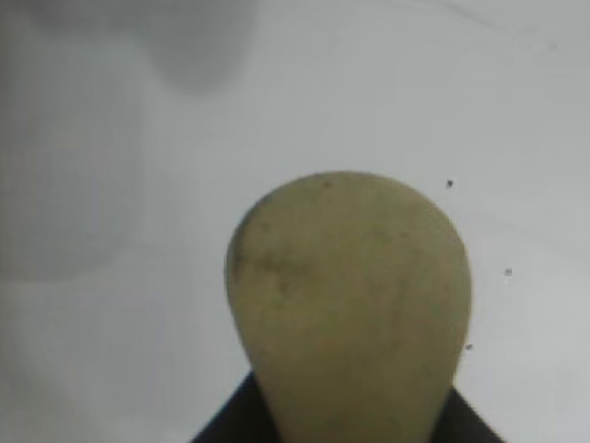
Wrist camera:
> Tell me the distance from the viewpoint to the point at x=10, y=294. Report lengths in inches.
It's 11.6 in away.
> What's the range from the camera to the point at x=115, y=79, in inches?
The point at x=115, y=79 sits about 10.6 in away.
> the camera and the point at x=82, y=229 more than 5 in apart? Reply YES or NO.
YES.
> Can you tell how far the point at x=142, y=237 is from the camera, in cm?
It's roughly 28.3 cm from the lens.
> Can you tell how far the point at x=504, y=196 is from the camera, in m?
Looks like 0.262 m.
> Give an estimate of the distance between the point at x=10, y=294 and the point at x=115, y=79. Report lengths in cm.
Roughly 9.9 cm in a straight line.
